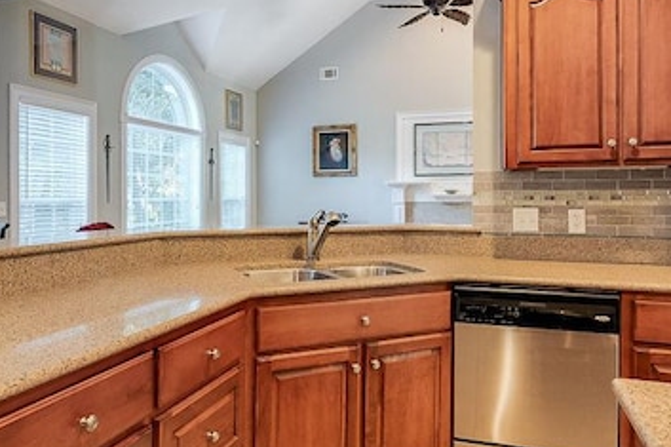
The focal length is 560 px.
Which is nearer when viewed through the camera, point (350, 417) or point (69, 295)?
point (69, 295)

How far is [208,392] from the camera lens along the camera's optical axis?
1.64 m

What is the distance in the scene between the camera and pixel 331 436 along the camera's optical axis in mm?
2086

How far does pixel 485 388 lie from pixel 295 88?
6477 millimetres

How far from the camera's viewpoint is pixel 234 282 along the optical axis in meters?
2.06

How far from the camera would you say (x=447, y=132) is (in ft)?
24.3

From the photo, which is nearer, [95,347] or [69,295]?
[95,347]

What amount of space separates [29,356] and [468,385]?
1.69m

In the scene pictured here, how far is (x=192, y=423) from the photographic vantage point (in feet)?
5.15

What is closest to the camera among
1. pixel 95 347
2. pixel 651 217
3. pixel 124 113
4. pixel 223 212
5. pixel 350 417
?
pixel 95 347

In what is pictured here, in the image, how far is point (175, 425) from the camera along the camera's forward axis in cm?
149

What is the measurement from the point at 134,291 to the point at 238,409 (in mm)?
509

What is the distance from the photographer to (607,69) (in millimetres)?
2417

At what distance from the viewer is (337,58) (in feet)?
25.9

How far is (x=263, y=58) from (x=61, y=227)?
12.0 ft

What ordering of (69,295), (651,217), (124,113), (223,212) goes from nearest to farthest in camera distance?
(69,295) → (651,217) → (124,113) → (223,212)

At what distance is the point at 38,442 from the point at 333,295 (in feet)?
3.85

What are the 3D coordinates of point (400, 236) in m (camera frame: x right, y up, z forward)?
(0.33, -0.07, 2.97)

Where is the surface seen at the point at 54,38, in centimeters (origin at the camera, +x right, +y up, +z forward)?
(-236, 155, 464)

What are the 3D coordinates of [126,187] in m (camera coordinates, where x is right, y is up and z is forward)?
(-2.09, 0.36, 5.58)

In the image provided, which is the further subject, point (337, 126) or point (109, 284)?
point (337, 126)

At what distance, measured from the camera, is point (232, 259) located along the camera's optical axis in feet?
8.77

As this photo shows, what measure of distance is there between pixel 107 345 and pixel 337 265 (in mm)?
1565
